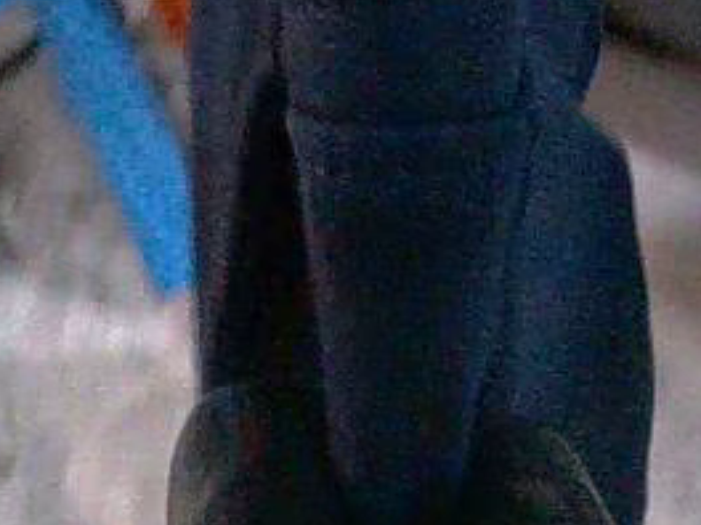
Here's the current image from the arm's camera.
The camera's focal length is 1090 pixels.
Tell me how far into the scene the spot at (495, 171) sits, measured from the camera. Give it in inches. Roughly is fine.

3in

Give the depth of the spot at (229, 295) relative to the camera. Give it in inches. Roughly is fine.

3in

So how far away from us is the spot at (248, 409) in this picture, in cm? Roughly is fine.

7cm

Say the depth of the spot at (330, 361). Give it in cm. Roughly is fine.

7cm

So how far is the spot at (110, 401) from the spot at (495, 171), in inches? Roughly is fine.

36in

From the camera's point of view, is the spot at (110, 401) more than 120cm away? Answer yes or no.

no

